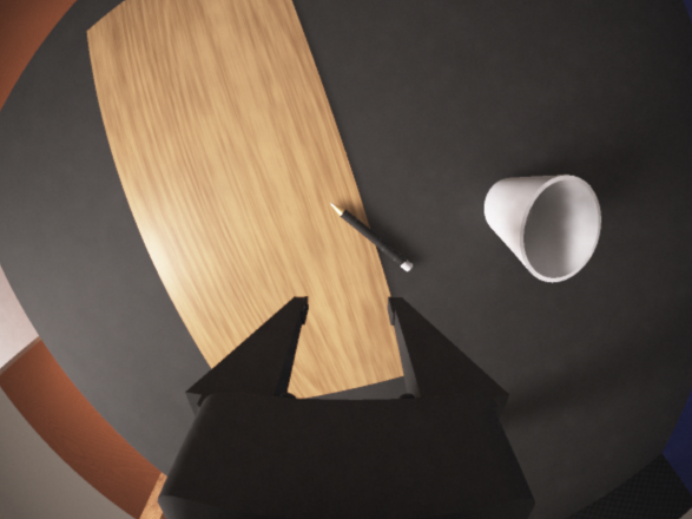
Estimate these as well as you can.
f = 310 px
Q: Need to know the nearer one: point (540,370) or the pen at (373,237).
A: the pen at (373,237)
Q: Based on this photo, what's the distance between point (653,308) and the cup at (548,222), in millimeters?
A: 310 millimeters
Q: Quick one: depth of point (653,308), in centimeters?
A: 29.4 centimeters
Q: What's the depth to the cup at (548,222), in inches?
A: 9.0 inches
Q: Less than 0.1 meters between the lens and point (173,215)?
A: no
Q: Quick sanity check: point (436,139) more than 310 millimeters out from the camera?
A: no
